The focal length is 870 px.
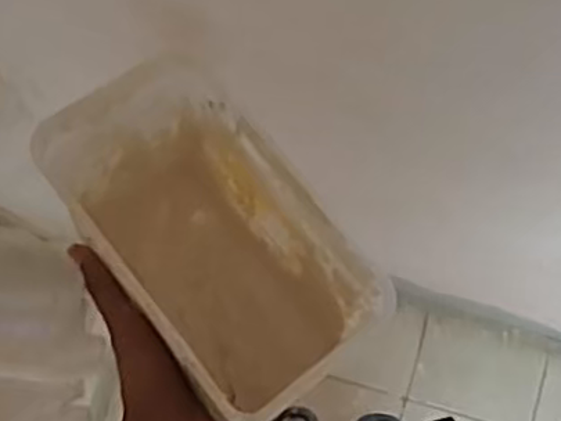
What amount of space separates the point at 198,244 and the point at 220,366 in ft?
0.269

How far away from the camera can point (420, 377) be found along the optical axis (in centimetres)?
203.6

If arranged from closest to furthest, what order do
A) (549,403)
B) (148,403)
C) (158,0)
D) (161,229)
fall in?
(148,403)
(161,229)
(158,0)
(549,403)

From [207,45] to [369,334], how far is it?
139.5 centimetres

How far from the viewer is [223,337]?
0.571 m

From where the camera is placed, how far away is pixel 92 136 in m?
0.503

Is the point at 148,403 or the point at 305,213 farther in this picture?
the point at 148,403

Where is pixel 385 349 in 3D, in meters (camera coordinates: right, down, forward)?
(0.246, 0.324, 2.034)

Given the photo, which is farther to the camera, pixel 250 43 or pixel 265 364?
pixel 250 43

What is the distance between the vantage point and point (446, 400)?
2013 mm

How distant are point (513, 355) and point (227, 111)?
1.695m

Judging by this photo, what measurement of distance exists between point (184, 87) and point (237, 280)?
0.138 meters

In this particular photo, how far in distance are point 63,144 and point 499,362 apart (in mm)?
1723

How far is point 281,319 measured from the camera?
22.73 inches

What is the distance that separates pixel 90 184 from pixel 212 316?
11.5cm

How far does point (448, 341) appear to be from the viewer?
205.0 cm

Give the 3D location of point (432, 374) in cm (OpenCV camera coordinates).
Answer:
(35.7, 38.3, 203.6)

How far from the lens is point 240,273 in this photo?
582 mm

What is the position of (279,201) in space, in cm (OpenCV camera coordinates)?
(-0.1, -0.5, 50.4)

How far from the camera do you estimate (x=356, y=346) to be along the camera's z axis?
6.667 ft

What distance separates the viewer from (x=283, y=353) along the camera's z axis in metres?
0.571

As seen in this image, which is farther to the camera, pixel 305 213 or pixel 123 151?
pixel 123 151

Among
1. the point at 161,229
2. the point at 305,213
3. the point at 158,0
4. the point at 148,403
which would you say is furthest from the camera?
the point at 158,0
